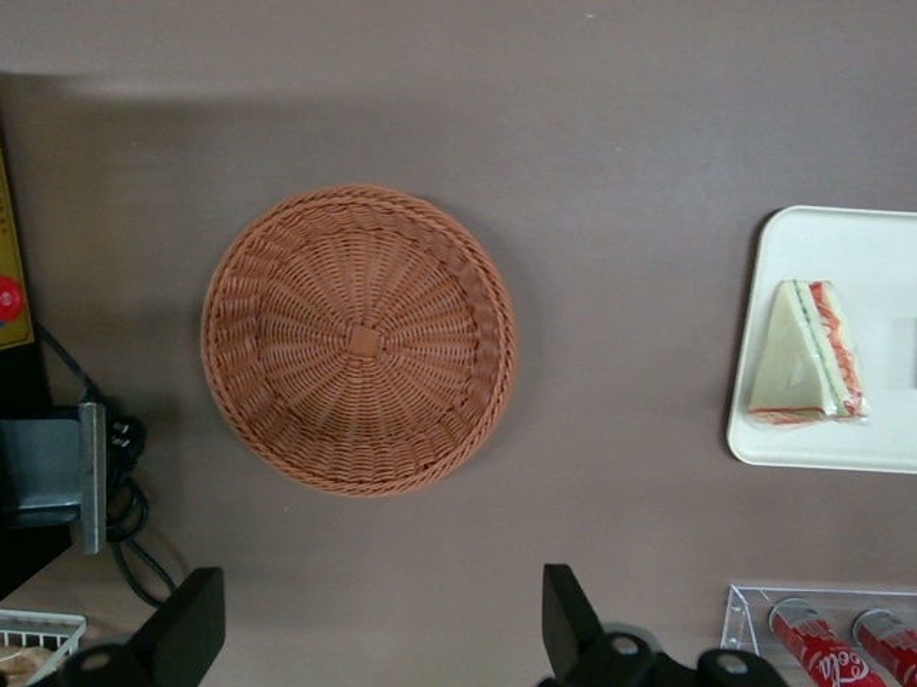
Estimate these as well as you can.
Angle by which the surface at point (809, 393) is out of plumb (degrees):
3 deg
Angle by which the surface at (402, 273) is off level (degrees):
2 deg
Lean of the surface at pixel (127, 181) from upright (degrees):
90 deg
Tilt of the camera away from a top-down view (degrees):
11 deg
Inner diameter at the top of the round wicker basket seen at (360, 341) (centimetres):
27 cm
